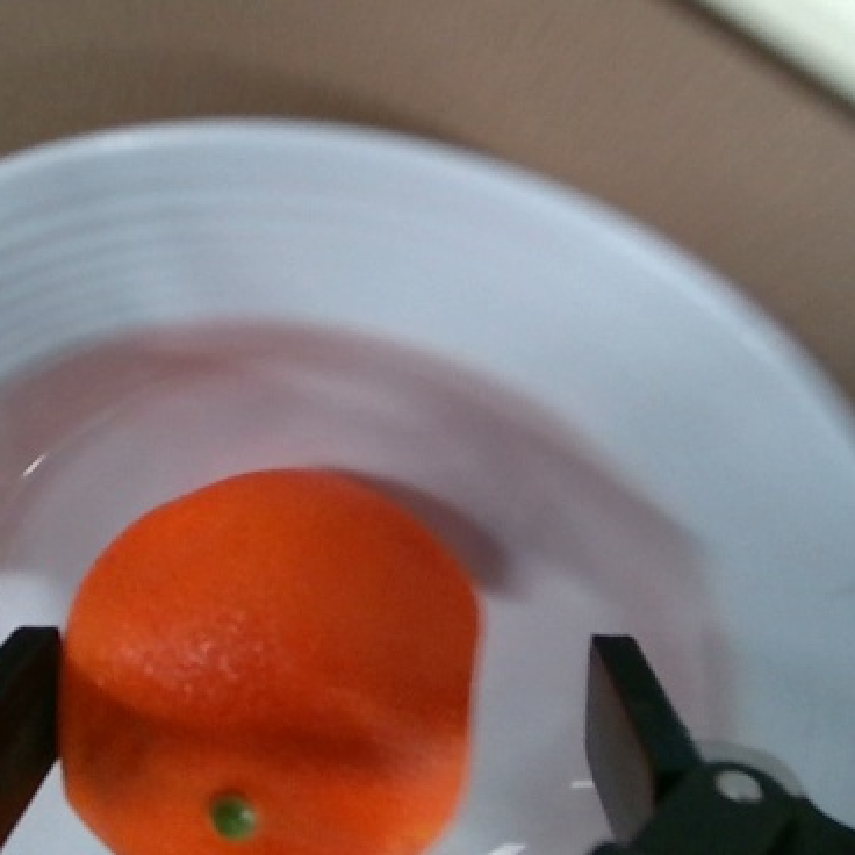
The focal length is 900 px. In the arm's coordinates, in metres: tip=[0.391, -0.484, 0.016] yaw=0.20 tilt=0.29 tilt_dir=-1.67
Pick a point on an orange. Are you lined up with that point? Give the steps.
Orange: at (263, 674)
Where the gripper would land: (327, 684)
Offset right in the picture ≈ -0.004 m
Offset up in the picture ≈ 0.025 m
Picture right, in the arm's axes = (cos(yaw), sin(yaw)) = (cos(0.20), sin(0.20)) = (0.980, 0.199)
Picture up, in the arm's axes = (-sin(yaw), cos(yaw)) = (-0.199, 0.980)
Move = offset right × picture right + offset up × picture up = -0.004 × (0.980, 0.199) + 0.025 × (-0.199, 0.980) = (-0.009, 0.024) m
Target = tip + move = (0.391, -0.484) + (-0.009, 0.024) = (0.382, -0.460) m
Length of the move = √((-0.009)² + 0.024²) = 0.026 m
Lined up (within 0.02 m)? 0.026 ≥ 0.02, so no
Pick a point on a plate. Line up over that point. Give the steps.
Plate: at (728, 477)
Where the gripper would land: (327, 684)
Offset right in the picture ≈ 0.066 m
Offset up in the picture ≈ 0.047 m
Picture right, in the arm's axes = (cos(yaw), sin(yaw)) = (cos(0.20), sin(0.20)) = (0.980, 0.199)
Picture up, in the arm's axes = (-sin(yaw), cos(yaw)) = (-0.199, 0.980)
Move = offset right × picture right + offset up × picture up = 0.066 × (0.980, 0.199) + 0.047 × (-0.199, 0.980) = (0.055, 0.059) m
Target = tip + move = (0.391, -0.484) + (0.055, 0.059) = (0.446, -0.425) m
Length of the move = √(0.055² + 0.059²) = 0.081 m
Already lined up (within 0.02 m)? 0.081 ≥ 0.02, so no
